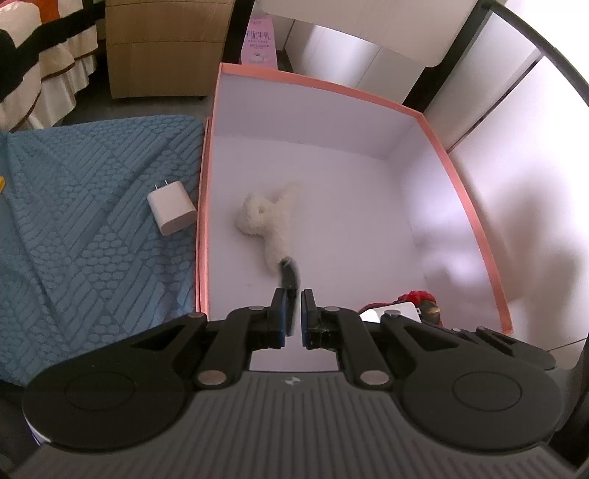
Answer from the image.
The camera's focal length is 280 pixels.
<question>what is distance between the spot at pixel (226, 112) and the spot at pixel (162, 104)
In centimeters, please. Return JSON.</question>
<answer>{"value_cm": 77.2}</answer>
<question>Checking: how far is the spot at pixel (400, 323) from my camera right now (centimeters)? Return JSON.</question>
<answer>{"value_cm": 8.7}</answer>
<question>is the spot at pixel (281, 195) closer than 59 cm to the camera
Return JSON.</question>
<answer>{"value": true}</answer>
